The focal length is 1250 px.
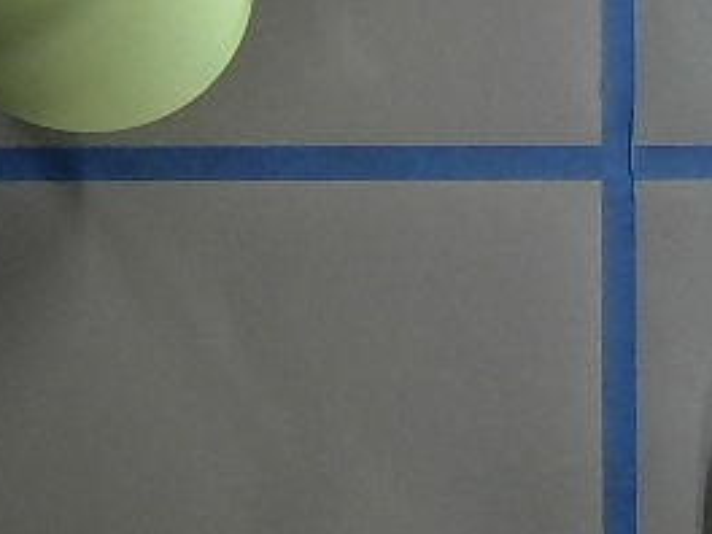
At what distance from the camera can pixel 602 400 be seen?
35.4 centimetres

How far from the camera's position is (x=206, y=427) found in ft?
1.184

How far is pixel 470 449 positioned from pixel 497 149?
8.6 cm

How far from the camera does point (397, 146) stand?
0.362 meters

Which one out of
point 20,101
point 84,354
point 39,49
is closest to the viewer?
point 39,49

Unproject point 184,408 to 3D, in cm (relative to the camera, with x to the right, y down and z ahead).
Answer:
(-4.8, 4.0, 36.1)

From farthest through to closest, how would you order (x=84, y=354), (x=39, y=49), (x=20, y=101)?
(x=84, y=354) → (x=20, y=101) → (x=39, y=49)

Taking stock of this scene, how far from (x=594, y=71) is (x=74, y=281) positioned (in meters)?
0.160

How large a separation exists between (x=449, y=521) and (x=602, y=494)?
0.045 metres

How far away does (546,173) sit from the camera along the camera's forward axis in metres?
0.358

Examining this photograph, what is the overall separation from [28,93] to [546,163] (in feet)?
0.505

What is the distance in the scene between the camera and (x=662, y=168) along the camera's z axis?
1.171 feet

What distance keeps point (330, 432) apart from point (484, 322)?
5.4 centimetres

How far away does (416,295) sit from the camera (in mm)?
359

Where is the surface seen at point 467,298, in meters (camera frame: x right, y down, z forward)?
(0.032, 0.009, 0.358)

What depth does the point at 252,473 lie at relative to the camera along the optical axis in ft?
1.179

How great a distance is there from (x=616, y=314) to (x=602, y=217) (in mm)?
28

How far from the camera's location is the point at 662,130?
0.356 meters

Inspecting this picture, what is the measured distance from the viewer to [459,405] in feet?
1.169

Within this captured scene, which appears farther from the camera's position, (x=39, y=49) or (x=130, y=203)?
(x=130, y=203)

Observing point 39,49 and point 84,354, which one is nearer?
point 39,49

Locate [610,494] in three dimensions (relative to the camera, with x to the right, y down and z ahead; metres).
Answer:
(0.073, 0.065, 0.352)
